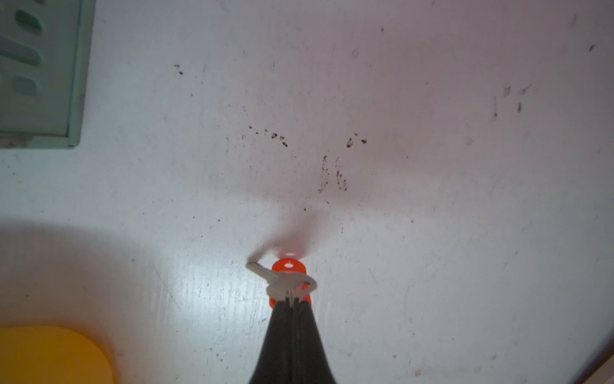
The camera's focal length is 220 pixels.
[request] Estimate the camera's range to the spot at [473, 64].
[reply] 13.3 centimetres
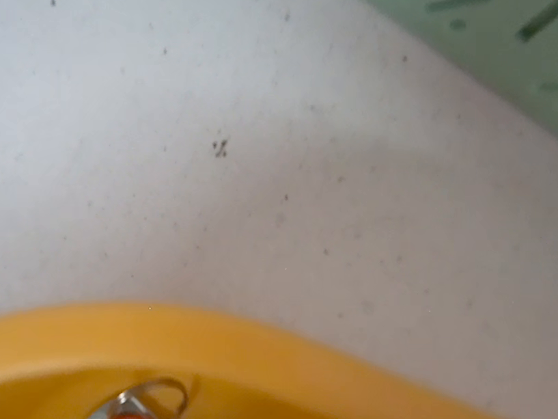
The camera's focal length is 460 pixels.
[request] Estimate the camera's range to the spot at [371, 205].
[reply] 11.2 centimetres
